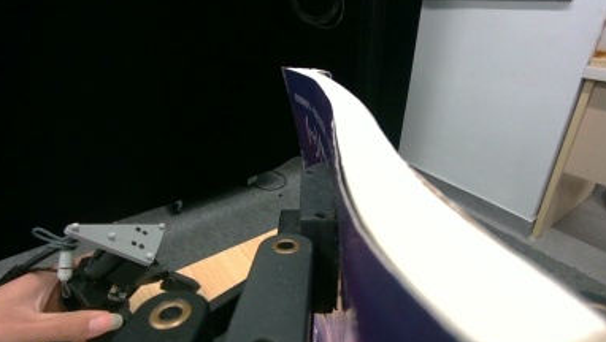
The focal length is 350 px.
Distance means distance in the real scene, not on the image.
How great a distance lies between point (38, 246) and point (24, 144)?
38.9 cm

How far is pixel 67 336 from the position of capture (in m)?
0.286

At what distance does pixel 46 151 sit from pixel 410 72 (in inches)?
52.40

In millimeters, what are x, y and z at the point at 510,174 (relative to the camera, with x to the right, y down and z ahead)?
(872, 17, 1414)

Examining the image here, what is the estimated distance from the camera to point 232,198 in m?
1.777

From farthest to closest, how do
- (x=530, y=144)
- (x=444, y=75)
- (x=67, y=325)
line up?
(x=444, y=75) → (x=530, y=144) → (x=67, y=325)

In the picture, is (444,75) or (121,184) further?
(444,75)

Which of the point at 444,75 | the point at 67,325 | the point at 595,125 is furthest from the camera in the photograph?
the point at 444,75

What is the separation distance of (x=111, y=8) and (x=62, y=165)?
20.98 inches

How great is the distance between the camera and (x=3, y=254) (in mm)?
1178

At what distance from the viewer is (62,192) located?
120.0 cm

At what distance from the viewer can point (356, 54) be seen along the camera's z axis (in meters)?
1.650

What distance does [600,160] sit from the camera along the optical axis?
1152mm

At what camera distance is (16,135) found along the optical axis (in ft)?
3.440

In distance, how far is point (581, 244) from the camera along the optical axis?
4.474 feet

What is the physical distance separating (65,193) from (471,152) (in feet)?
5.326

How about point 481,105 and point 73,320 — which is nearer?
point 73,320

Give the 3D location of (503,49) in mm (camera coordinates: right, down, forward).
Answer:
(775, -468, 1292)

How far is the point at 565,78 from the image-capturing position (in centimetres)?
115.5

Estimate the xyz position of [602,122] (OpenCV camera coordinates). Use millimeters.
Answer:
(1009, -163, 1118)

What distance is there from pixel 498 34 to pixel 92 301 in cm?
150.4

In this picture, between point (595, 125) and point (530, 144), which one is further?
point (530, 144)

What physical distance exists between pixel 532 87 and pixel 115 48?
1.455 meters
